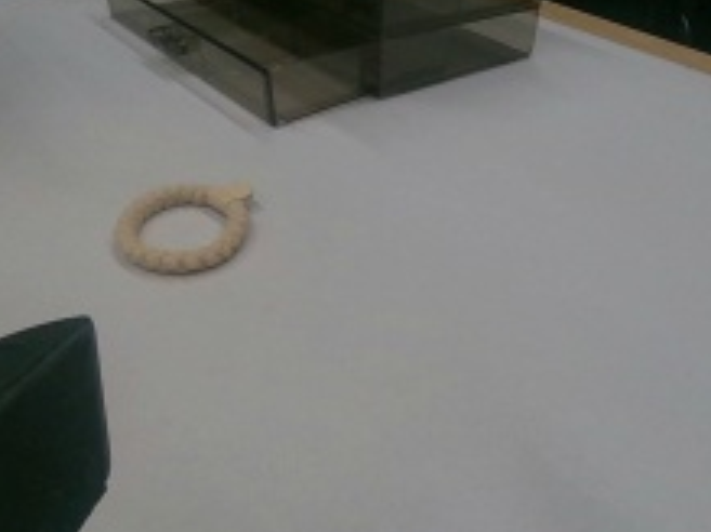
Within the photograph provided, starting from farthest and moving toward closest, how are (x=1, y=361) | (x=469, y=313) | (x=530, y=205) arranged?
(x=530, y=205), (x=469, y=313), (x=1, y=361)

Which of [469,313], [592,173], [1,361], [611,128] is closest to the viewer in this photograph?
[1,361]

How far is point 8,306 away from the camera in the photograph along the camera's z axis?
0.252 meters

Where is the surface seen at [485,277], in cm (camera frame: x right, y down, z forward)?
(5.1, 0.5, 27.7)

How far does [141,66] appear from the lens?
45.0cm

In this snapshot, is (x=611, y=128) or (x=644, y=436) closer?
(x=644, y=436)

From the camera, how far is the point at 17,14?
20.73 inches

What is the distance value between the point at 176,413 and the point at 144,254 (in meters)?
0.084

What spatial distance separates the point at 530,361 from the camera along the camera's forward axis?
0.238m

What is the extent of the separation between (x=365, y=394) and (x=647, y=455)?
3.42 inches

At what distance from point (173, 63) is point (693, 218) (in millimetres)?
319

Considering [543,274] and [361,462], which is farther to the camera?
[543,274]

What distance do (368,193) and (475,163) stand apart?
0.208 feet

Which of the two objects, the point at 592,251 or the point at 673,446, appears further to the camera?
the point at 592,251

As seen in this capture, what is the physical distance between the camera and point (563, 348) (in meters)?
0.244

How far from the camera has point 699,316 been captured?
10.30 inches

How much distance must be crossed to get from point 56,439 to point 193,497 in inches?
4.68

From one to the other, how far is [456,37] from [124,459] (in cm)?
33.0

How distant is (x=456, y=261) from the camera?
286 mm

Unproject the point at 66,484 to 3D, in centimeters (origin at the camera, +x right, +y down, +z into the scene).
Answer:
(-3.3, 2.5, 8.1)

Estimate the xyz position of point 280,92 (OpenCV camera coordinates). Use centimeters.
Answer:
(-3.9, -9.2, 38.0)

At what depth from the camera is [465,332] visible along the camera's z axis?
0.820ft

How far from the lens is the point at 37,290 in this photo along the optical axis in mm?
259
